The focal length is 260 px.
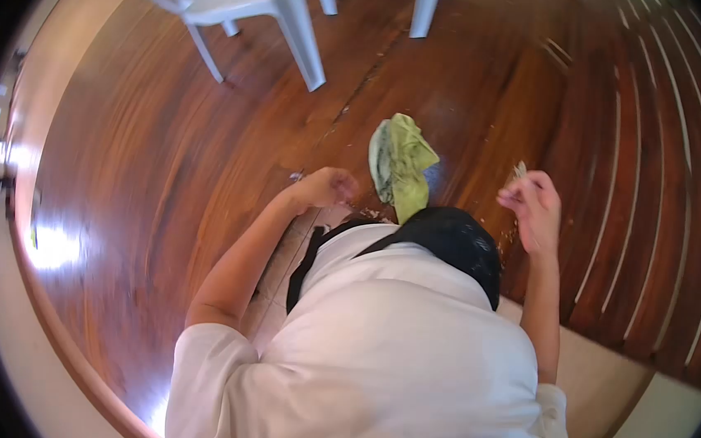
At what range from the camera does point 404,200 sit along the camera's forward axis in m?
0.78

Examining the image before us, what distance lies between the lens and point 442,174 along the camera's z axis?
812 mm

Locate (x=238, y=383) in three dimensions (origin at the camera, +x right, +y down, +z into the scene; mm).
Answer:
(-87, 124, 150)

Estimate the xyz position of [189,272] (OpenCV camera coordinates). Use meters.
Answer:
(-0.614, 0.201, 0.814)

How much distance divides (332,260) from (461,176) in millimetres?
626

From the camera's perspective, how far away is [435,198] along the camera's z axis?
80.2 cm

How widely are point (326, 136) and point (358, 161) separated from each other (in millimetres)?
140

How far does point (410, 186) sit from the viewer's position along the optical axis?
0.78 metres

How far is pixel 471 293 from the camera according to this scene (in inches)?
11.27

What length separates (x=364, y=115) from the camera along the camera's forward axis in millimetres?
810

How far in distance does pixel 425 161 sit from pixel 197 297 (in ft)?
2.44

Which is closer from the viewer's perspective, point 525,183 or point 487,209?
point 525,183

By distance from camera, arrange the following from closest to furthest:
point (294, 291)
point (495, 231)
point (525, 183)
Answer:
1. point (525, 183)
2. point (294, 291)
3. point (495, 231)

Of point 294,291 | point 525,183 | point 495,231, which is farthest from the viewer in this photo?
point 495,231

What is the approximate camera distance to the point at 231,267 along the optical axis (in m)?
0.31

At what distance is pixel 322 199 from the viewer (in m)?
0.40

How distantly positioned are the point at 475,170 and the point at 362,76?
533 millimetres

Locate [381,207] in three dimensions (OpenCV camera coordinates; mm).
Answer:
(99, -35, 804)

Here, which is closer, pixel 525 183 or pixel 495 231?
pixel 525 183

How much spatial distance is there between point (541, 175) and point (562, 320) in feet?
1.29

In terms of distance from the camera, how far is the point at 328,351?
0.528 feet

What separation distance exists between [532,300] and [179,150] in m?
1.15
